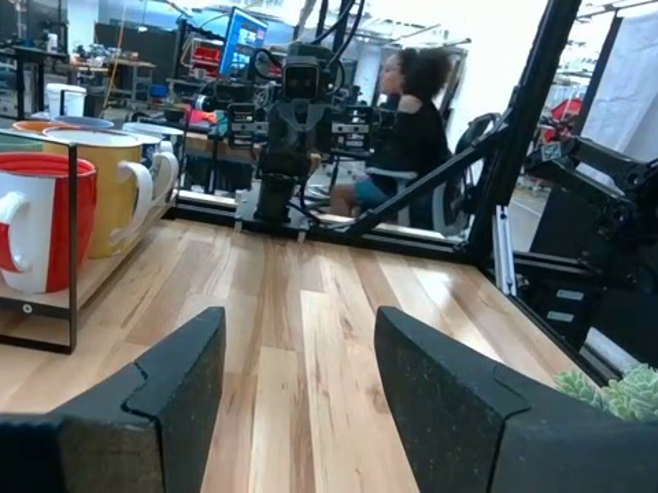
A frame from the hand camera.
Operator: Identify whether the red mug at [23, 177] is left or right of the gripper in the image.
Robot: left
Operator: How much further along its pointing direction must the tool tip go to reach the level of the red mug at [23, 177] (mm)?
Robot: 223mm
